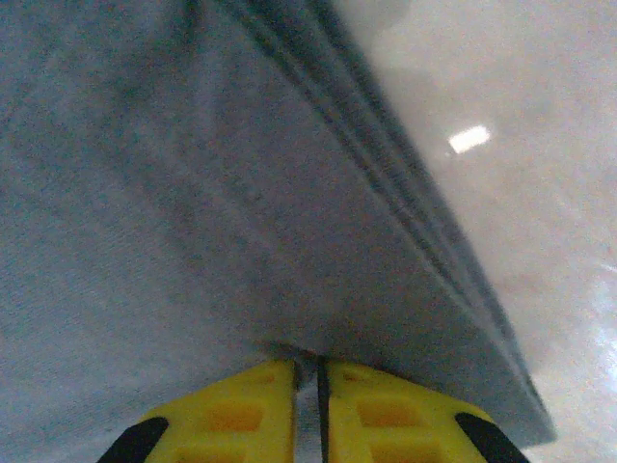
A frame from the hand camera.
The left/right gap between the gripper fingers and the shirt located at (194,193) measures 19 millimeters to the left.
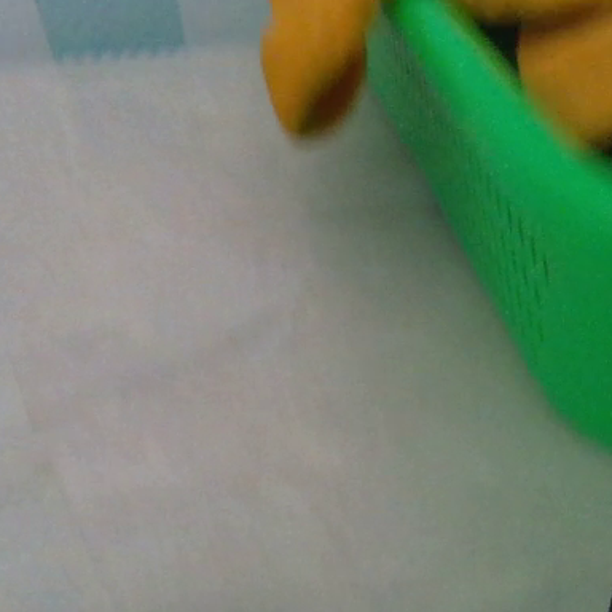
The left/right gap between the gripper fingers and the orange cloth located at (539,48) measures 71 millimeters to the right.
